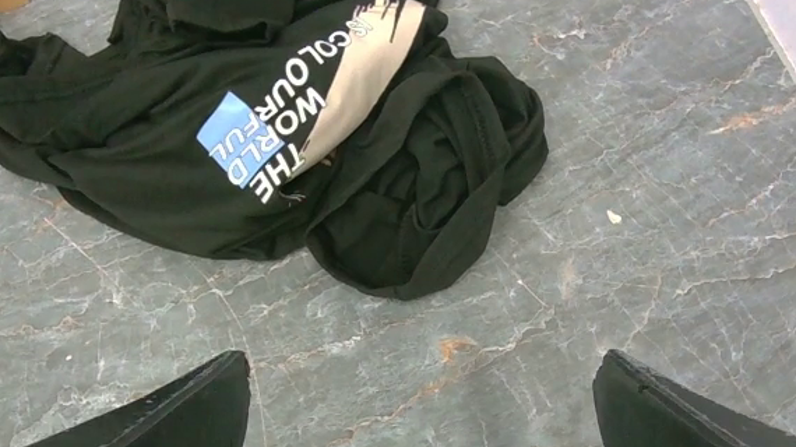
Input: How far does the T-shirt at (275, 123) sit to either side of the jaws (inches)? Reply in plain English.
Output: Something like 2.9 inches left.
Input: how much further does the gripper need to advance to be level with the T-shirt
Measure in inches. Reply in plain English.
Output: 7.0 inches along the approach axis.
